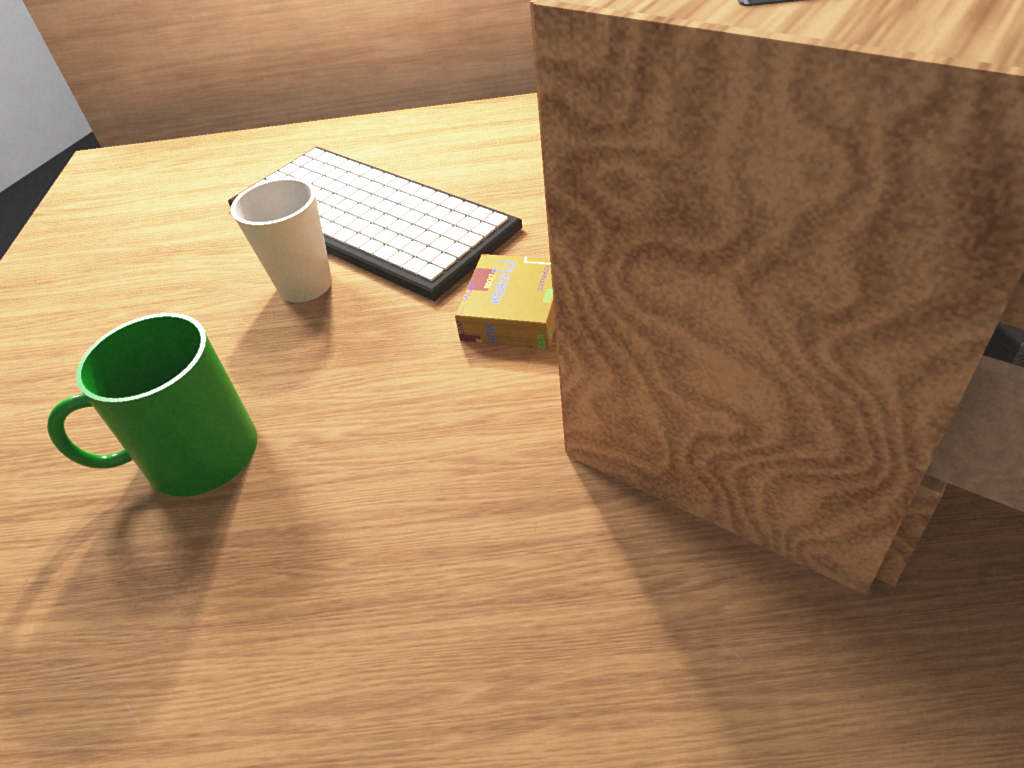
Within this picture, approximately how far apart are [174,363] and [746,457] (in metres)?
0.412

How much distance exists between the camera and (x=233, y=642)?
461mm

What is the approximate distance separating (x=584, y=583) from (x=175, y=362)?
34.1 cm

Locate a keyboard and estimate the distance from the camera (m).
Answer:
(397,222), 0.736 m

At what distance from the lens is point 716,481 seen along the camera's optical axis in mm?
455

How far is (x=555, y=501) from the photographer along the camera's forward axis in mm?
510

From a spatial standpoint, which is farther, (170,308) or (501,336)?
(170,308)

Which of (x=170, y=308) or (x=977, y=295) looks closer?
(x=977, y=295)

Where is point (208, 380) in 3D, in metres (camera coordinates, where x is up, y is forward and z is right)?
(0.002, 0.505, -0.204)

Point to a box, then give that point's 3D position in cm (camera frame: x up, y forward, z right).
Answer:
(508, 303), at (6.6, 61.5, -0.3)

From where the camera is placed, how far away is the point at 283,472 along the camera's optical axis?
552mm

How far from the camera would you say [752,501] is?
0.447m

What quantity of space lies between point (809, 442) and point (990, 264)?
13.6cm

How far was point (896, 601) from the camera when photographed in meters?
0.437

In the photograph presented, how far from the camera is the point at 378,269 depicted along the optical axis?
0.696 meters

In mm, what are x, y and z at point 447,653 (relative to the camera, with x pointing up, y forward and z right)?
(-159, 443, -38)

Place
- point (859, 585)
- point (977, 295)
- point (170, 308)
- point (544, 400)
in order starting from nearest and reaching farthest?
point (977, 295) < point (859, 585) < point (544, 400) < point (170, 308)

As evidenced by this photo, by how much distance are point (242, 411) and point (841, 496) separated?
0.407m

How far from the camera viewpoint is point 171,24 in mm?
931
